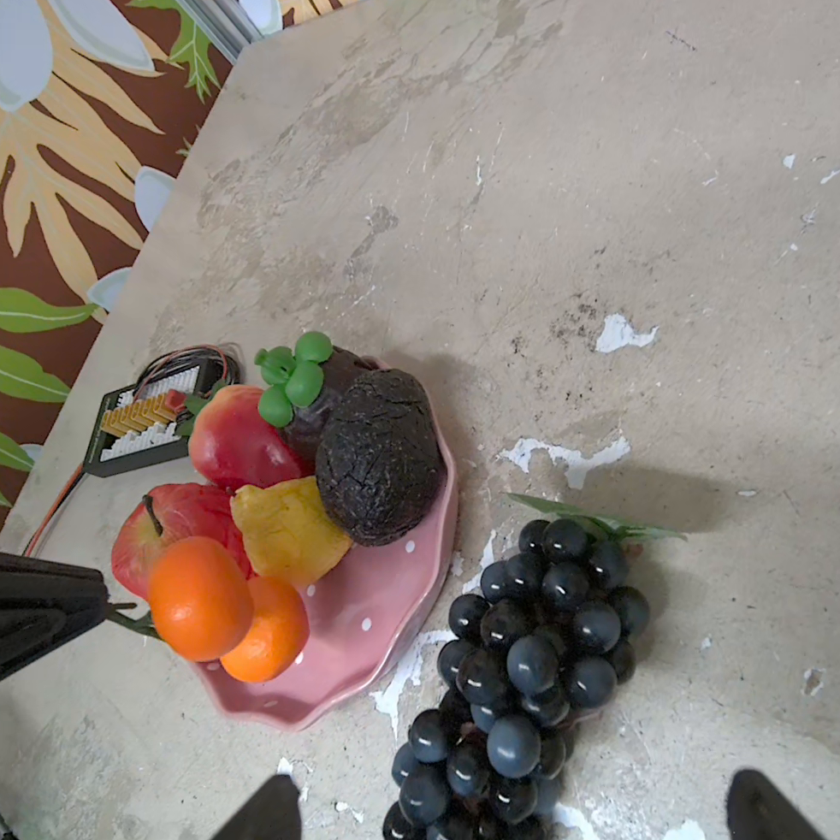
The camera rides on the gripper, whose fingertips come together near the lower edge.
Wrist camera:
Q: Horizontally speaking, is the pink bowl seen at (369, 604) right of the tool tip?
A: no
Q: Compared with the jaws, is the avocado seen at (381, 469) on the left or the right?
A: left
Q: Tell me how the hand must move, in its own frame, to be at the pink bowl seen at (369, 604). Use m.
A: left: 0.073; down: 0.099; forward: 0.178
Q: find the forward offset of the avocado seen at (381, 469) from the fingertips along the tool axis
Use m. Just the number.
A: 0.171
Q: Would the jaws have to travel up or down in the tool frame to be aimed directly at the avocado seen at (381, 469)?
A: down
